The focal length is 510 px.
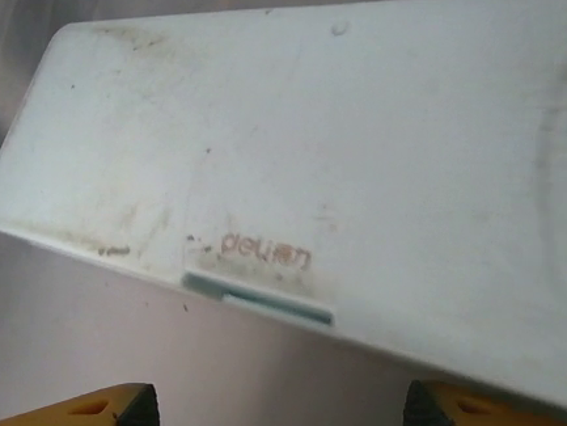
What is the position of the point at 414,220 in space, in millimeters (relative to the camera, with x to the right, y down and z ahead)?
(19, 1, 76)

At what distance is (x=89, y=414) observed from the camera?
0.079 metres

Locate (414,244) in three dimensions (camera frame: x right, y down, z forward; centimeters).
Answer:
(1.9, 0.5, 7.5)

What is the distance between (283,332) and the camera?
116 millimetres

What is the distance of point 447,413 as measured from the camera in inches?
2.99

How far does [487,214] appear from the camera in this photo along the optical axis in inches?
2.81

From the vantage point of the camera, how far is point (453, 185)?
0.075 meters

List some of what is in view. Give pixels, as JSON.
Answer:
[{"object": "case", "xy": [386, 173]}]

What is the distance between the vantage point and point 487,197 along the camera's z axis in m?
0.072

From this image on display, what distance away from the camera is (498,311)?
0.067 m

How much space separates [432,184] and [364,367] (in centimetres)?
4.8

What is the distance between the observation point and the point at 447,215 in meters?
0.074
